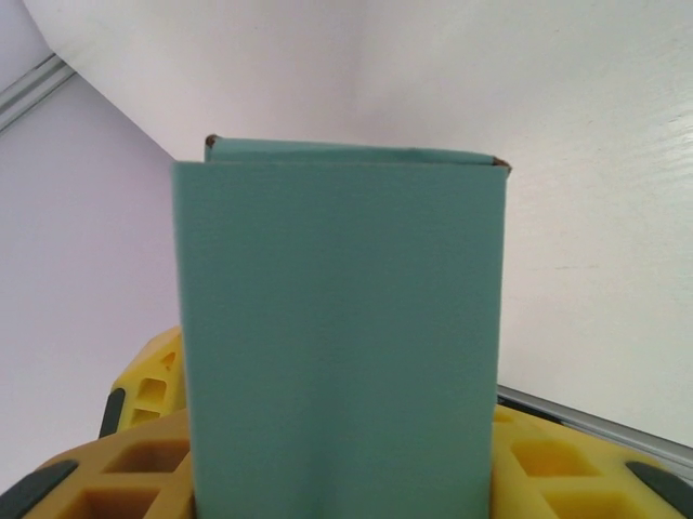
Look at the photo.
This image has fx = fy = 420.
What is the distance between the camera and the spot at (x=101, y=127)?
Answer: The spot at (x=101, y=127) sits about 65.2 cm away.
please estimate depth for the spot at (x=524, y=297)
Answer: Somewhere near 28.9 cm.
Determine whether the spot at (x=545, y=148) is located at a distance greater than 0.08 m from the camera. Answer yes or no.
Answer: Yes.
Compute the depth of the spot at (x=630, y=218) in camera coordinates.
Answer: Approximately 17.4 cm.
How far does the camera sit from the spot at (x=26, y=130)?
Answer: I'd say 60.8 cm.
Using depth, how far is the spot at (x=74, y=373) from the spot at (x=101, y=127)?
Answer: Looks like 38.2 cm.
